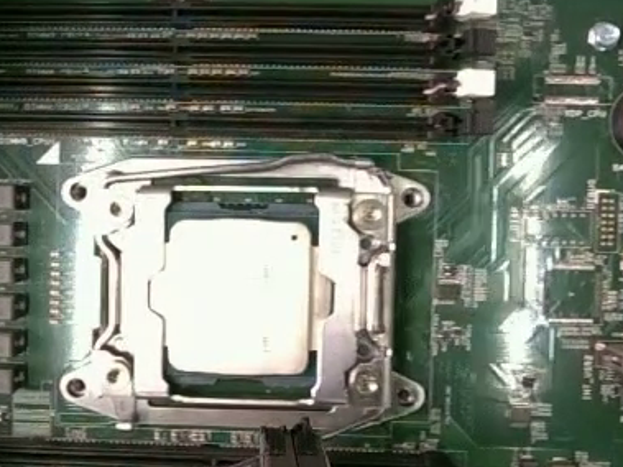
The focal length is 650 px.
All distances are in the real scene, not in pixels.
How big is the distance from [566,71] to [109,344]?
0.487 ft

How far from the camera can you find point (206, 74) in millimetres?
181

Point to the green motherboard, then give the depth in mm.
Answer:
(556, 318), 188 mm

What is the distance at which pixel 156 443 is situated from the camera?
0.599ft

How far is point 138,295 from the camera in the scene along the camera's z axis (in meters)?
0.176

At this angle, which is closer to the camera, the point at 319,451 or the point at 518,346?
the point at 319,451

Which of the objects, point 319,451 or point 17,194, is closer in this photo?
point 319,451

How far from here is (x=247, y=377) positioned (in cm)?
18.0

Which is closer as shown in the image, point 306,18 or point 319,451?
point 319,451

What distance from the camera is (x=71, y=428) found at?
18.2 cm

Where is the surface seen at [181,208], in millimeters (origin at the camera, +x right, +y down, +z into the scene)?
(-36, -7, 178)

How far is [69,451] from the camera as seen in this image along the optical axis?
0.590 ft

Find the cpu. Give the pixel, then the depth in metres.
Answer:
(230, 296), 0.175 metres

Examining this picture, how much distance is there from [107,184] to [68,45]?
0.135ft

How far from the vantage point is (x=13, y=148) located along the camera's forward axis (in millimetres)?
179

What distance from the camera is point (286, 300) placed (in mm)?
176

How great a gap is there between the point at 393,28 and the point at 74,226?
0.105 m

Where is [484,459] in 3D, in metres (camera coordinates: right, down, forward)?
(0.048, 0.064, 0.188)
